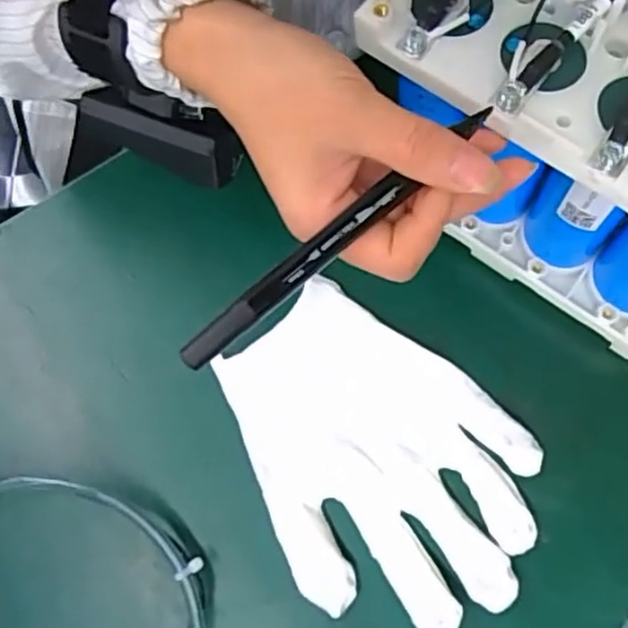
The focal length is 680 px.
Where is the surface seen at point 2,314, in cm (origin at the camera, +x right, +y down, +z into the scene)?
(-17.1, -0.2, 39.9)

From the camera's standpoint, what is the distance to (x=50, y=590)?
35.9 cm

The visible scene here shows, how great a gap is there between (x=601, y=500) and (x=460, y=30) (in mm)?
235

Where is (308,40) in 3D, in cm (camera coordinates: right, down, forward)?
(-0.2, -9.2, 22.0)

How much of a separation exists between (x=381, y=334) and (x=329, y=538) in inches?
4.02

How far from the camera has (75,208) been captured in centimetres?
41.1

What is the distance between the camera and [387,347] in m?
0.359

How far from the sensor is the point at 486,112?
232 mm

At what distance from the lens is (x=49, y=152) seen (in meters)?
0.477

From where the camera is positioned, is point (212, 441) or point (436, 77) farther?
point (212, 441)

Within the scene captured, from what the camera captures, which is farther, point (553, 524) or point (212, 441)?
point (212, 441)

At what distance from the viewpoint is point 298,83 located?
220 mm

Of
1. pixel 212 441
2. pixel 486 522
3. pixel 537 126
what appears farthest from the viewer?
pixel 212 441

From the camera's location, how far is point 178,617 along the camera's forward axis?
34.4 centimetres

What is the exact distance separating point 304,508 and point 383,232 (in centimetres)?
17.0

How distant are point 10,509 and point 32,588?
39 mm

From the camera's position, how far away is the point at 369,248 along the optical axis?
8.97 inches

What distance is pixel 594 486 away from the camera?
337 mm

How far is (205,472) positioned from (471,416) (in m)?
0.141

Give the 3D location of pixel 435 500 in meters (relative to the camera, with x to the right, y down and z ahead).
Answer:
(0.060, 0.090, 0.338)

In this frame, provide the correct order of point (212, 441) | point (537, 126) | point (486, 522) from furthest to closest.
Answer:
1. point (212, 441)
2. point (486, 522)
3. point (537, 126)

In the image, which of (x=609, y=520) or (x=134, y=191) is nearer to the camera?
(x=609, y=520)

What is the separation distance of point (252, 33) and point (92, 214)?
219mm
